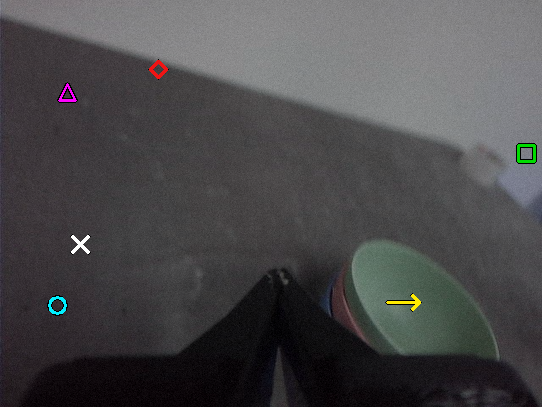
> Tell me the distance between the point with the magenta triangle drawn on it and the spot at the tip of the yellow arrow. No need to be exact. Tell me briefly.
Looks like 53 cm.
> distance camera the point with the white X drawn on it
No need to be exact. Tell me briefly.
Looks like 37 cm.
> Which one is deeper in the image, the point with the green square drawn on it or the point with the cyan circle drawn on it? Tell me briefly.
The point with the green square drawn on it is the more distant one.
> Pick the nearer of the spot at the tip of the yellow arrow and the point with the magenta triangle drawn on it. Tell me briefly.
The spot at the tip of the yellow arrow is in front.
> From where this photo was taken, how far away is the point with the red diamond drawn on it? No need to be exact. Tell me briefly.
Roughly 71 cm.
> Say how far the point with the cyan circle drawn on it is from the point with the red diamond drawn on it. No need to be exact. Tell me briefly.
Around 51 cm.
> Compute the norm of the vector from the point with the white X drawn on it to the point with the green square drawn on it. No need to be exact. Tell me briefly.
That's roughly 141 cm.
